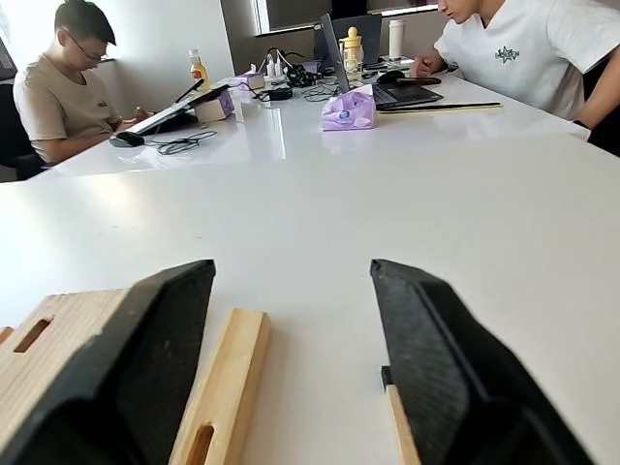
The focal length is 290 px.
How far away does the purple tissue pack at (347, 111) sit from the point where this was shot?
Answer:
~0.660 m.
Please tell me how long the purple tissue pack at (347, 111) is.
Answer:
~0.122 m.
